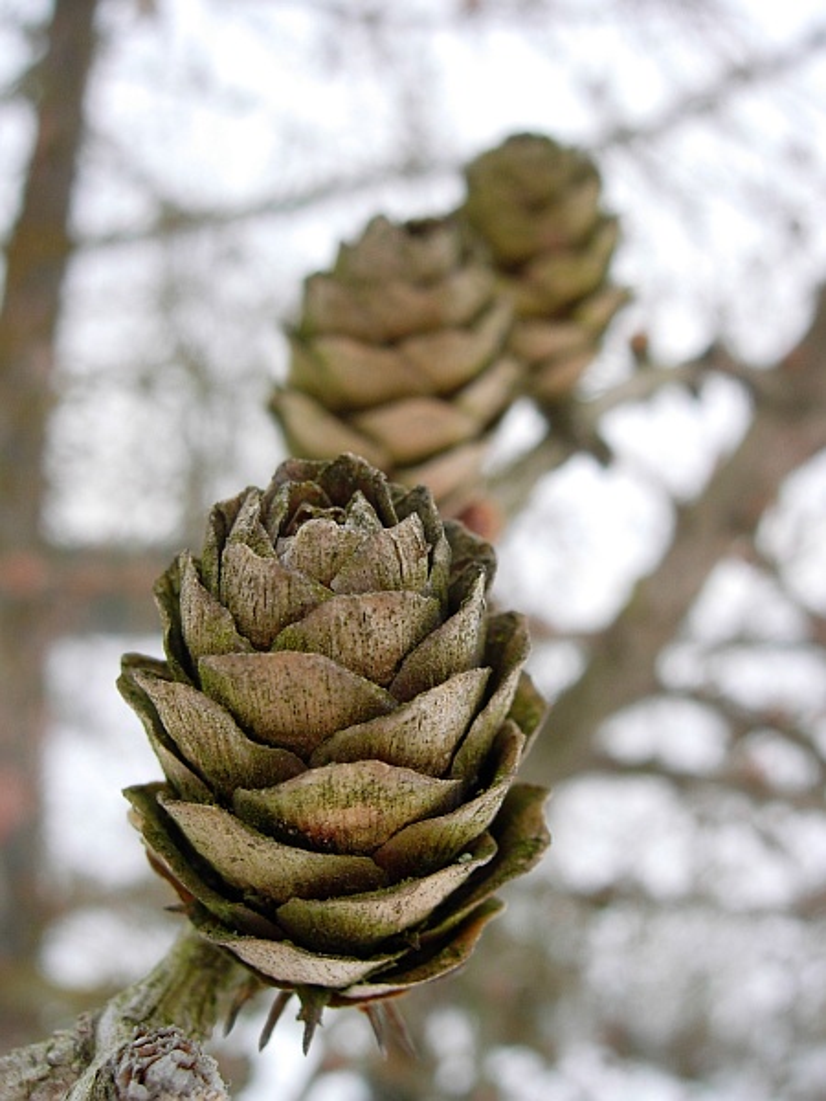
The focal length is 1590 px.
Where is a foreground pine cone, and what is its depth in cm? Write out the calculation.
Location: (334, 736)
Endpoints: (318, 467), (357, 1000)
Size in the image = √((357 − 318)² + (1000 − 467)²) = 534 px
Actual size ≈ 3.0 cm
Depth = focal length × actual size ÷ size in the image = 1590 × 3.0 ÷ 534 = 8.9 cm
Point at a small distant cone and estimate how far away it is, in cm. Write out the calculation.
Location: (401, 360)
Endpoints: (401, 481), (404, 224)
Size in the image = √((404 − 401)² + (481 − 224)²) = 257 px
Actual size ≈ 2.1 cm
Depth = focal length × actual size ÷ size in the image = 1590 × 2.1 ÷ 257 = 13.0 cm
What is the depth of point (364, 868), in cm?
8.9
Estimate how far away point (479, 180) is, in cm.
15.4
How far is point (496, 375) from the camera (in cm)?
13.7
